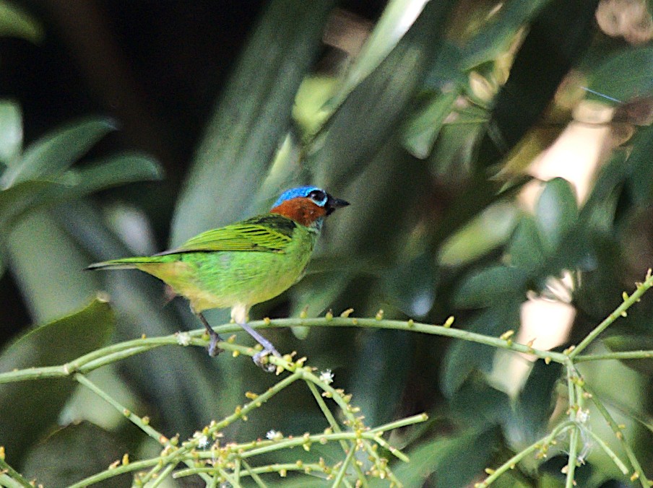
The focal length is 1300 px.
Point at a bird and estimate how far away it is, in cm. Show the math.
Pixel: (243, 261)
Edge pixels: (87, 268), (347, 205)
Size in the image = sqrt((347 - 87)^2 + (268 - 205)^2) = 268 px
Actual size ≈ 12.6 cm
Depth = focal length * actual size / size in the image = 1300 * 12.6 / 268 = 61.1 cm
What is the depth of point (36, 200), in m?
0.601
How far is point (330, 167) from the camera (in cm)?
59.9
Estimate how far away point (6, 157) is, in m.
0.654
